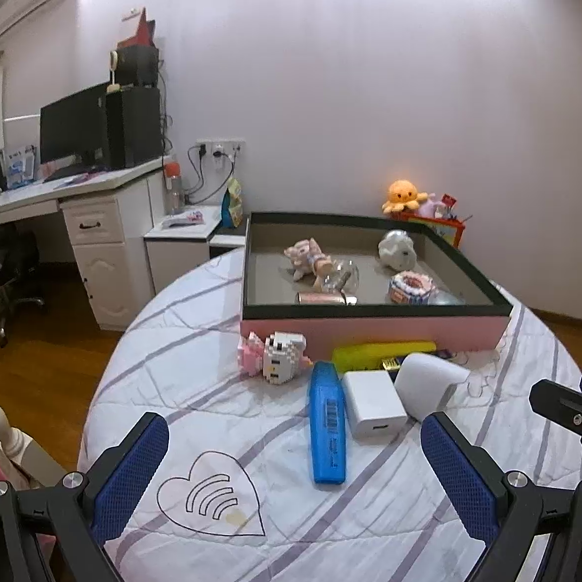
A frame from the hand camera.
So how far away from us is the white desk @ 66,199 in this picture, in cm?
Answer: approx. 89.6 cm
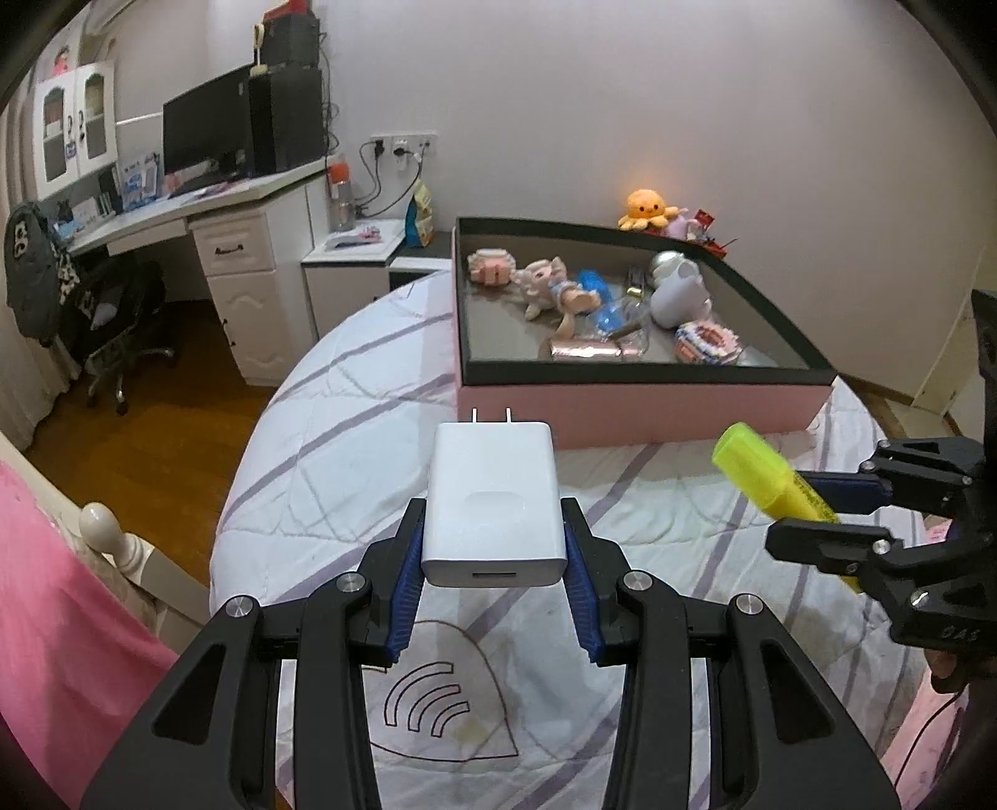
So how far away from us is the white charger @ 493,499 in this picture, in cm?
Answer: approx. 10.5 cm
